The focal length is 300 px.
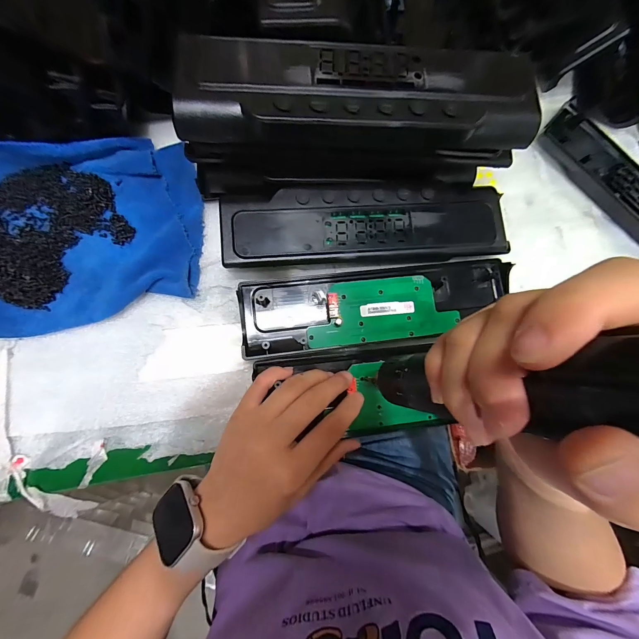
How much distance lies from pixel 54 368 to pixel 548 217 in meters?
0.474

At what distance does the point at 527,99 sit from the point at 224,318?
0.276 m

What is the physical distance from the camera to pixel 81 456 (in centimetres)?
24.2

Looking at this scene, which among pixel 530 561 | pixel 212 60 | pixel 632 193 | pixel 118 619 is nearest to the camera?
pixel 212 60

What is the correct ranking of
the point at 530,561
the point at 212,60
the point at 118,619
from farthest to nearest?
the point at 530,561 > the point at 118,619 > the point at 212,60

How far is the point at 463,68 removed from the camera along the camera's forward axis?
0.206m

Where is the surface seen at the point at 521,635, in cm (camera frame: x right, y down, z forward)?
(12.3, 19.3, 18.6)

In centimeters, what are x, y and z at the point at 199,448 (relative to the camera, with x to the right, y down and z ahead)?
(-9.9, 10.7, 25.2)

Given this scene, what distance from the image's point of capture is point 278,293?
0.882 feet

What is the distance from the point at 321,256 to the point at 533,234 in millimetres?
225

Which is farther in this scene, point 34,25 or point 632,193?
point 632,193

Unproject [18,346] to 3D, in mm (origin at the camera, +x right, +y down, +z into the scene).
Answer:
(-242, 22, 244)

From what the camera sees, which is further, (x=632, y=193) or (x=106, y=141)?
(x=632, y=193)

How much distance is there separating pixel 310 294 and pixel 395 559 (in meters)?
0.233

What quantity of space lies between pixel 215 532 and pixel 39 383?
182mm

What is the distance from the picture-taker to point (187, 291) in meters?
0.258

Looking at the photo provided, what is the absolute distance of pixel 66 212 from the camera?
0.254m

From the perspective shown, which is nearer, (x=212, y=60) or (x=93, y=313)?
(x=212, y=60)

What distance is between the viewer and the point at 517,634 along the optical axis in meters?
0.185

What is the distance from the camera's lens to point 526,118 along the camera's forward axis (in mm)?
210

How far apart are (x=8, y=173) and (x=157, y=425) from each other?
24.5 centimetres

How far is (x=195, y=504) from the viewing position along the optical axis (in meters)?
0.215

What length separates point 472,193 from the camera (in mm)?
271
